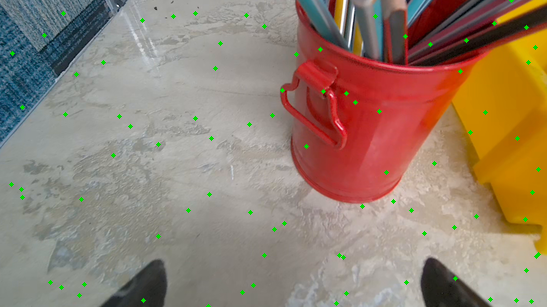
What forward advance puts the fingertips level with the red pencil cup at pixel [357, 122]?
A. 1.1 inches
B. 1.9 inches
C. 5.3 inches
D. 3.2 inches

B

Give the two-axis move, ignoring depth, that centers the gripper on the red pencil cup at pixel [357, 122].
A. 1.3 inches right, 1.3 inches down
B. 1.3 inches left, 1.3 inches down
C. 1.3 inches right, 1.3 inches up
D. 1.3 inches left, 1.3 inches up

C

